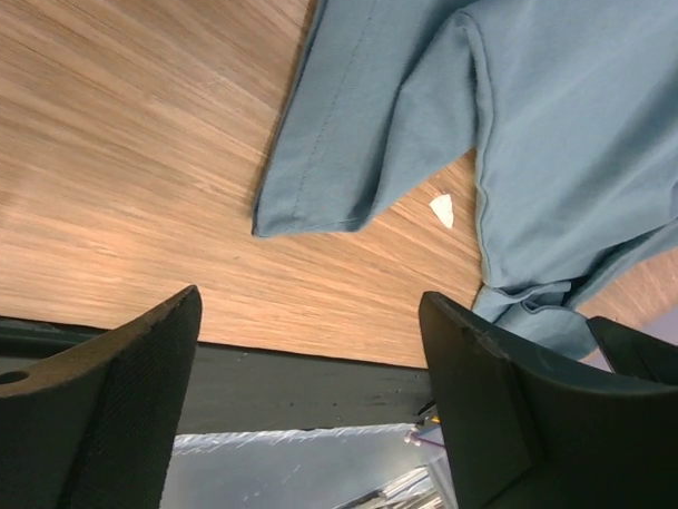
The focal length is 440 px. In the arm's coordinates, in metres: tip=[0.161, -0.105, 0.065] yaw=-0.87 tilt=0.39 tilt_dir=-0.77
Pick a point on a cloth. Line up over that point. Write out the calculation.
Cloth: pixel (548, 74)
Where the gripper would land: (265, 201)
Offset right in the picture ≈ 0.134 m
Offset up in the picture ≈ 0.031 m
Picture right, in the arm's axes = (cos(yaw), sin(yaw)) = (cos(-0.87), sin(-0.87)) = (0.645, -0.764)
Picture up, in the arm's axes = (-sin(yaw), cos(yaw)) = (0.764, 0.645)
Move = offset right * picture right + offset up * picture up = 0.134 * (0.645, -0.764) + 0.031 * (0.764, 0.645) = (0.110, -0.082) m
Goal = tip + move = (0.161, -0.105) + (0.110, -0.082) = (0.271, -0.187) m
Distance to move = sqrt(0.110^2 + (-0.082)^2) = 0.137 m
Already lined up (within 0.02 m)? 0.137 >= 0.02, so no
